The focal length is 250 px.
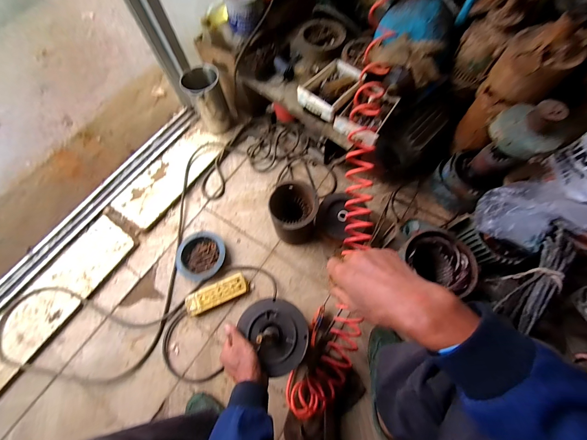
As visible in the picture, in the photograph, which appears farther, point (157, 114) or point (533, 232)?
point (157, 114)

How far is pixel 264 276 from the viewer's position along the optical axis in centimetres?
81.1

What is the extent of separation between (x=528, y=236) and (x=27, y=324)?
1.462 meters

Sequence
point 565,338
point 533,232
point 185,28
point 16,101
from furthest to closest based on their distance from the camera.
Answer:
1. point 16,101
2. point 185,28
3. point 565,338
4. point 533,232

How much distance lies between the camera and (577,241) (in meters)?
0.777

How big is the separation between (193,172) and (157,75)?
52.3 centimetres

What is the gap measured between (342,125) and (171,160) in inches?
26.91

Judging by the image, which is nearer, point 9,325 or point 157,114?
point 9,325

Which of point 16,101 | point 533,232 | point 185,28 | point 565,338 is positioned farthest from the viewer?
point 16,101

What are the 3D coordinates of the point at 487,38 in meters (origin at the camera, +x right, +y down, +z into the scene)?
(0.547, -0.514, 0.714)

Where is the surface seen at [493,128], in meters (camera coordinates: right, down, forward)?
(0.496, -0.228, 0.628)

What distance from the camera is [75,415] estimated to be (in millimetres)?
706

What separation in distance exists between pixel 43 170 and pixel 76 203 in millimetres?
174

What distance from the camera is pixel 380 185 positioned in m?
0.933

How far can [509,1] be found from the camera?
672mm

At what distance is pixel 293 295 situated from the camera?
0.790 meters

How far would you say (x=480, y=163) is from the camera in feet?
2.416

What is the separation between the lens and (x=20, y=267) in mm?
857

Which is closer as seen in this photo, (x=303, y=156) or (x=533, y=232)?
(x=533, y=232)

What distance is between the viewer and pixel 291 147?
3.255 ft

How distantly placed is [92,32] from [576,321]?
7.075 ft

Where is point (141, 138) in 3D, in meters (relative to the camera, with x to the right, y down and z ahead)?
(-0.632, -0.338, 1.050)

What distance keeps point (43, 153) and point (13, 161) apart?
107mm
